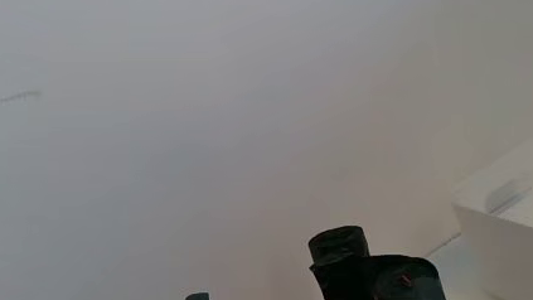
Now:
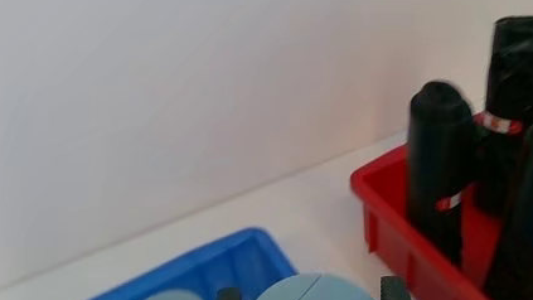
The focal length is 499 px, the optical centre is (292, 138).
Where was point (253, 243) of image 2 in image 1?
out of view
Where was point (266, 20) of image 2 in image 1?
[137, 272]
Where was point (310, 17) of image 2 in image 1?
[179, 258]
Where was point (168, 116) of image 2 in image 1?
out of view
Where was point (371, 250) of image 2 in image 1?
out of view
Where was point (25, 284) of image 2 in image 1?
out of view
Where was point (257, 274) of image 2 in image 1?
out of view
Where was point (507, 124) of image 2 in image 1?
out of view
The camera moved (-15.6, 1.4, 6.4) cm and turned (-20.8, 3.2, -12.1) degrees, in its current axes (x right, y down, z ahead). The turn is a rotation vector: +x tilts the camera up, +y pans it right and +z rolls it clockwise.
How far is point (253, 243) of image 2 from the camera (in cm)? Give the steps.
In image 1: out of view, so can't triangulate
Depth by eye ≈ 34.2 cm
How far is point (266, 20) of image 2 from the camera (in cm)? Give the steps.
In image 1: (137, 272)
Lens distortion: small
Without the rotation = (137, 272) rotated by (20.8, -3.2, 12.1) degrees = (103, 51)
Disparity in x = 103 - 266 = -163 px
Pixels from centre = 103 - 292 = -189 px
Depth = (focal length * move right - pixels from centre * move ahead) / disparity = (499 * (-15.6) - (-189) * 6.4) / (-163) = (-7784.4 - (-1209.6)) / (-163) = -6574.8 / (-163) = 40.3 cm
